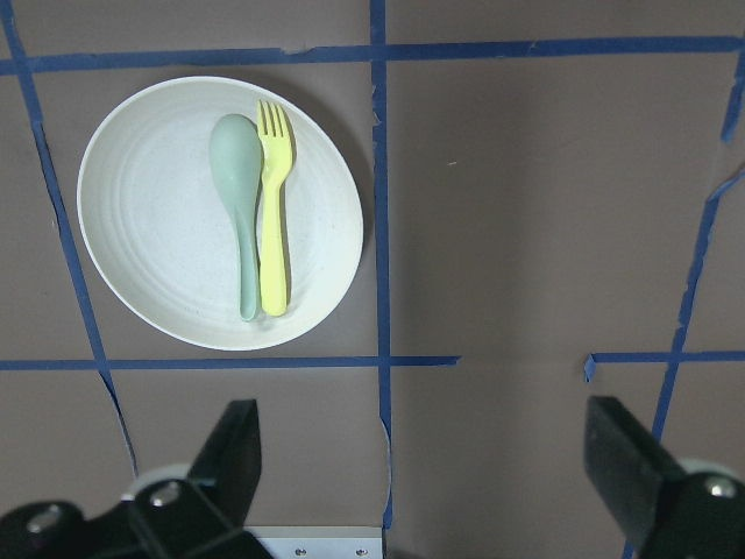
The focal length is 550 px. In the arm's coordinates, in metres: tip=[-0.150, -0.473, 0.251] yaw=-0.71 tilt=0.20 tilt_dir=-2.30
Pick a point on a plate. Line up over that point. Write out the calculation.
Plate: pixel (151, 233)
Going straight down, the gripper lands at: (406, 191)
Error right in the picture ≈ -0.189 m
Error up in the picture ≈ -0.027 m
Picture right, in the arm's axes = (cos(yaw), sin(yaw)) = (cos(-0.71), sin(-0.71)) = (0.758, -0.652)
Picture up, in the arm's axes = (-sin(yaw), cos(yaw)) = (0.652, 0.758)
Move = error right × picture right + error up × picture up = -0.189 × (0.758, -0.652) + (-0.027) × (0.652, 0.758) = (-0.161, 0.103) m
New position = tip + move = (-0.150, -0.473) + (-0.161, 0.103) = (-0.311, -0.370) m
Distance to move = √((-0.161)² + 0.103²) = 0.191 m
Lined up to begin with (within 0.02 m)? 0.191 ≥ 0.02, so no
